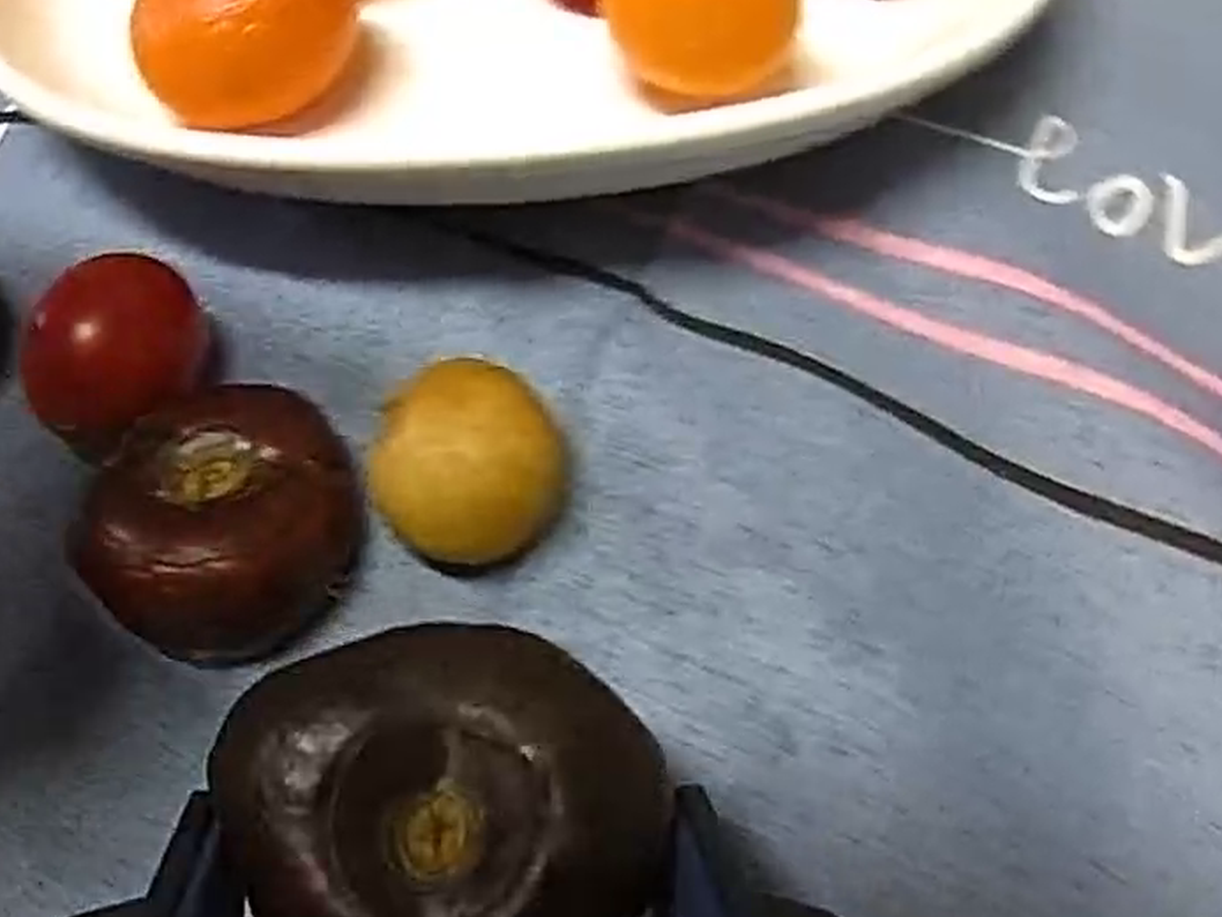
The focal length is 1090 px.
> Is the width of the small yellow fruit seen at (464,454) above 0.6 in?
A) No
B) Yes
B)
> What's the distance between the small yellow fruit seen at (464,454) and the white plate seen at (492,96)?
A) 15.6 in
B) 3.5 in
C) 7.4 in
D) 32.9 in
B)
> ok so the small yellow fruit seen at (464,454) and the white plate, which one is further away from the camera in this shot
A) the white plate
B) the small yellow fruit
A)
